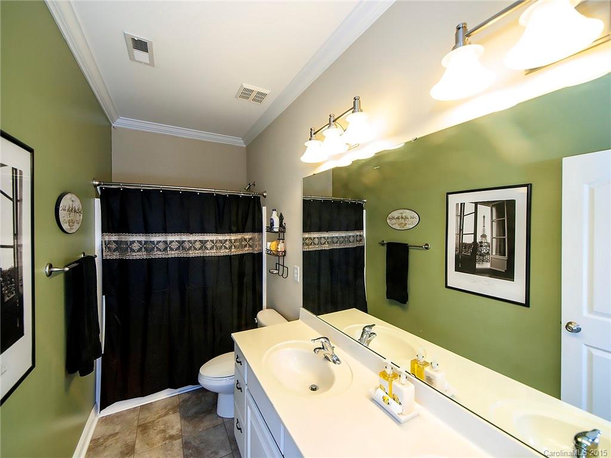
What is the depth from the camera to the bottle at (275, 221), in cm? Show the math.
Edges: (275, 208), (274, 232)
Actual span across the view ≈ 21.8 cm
Apparent span = sqrt((275 - 274)^2 + (232 - 208)^2) = 24 px
Focal length ≈ 250 px
Distance = focal length * actual span / apparent span = 250 * 21.8 / 24 = 227.1 cm
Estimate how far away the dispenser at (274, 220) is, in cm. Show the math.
Edges: (275, 208), (274, 232)
Actual span across the view ≈ 21.8 cm
Apparent span = sqrt((275 - 274)^2 + (232 - 208)^2) = 24 px
Distance = focal length * actual span / apparent span = 250 * 21.8 / 24 = 227.1 cm
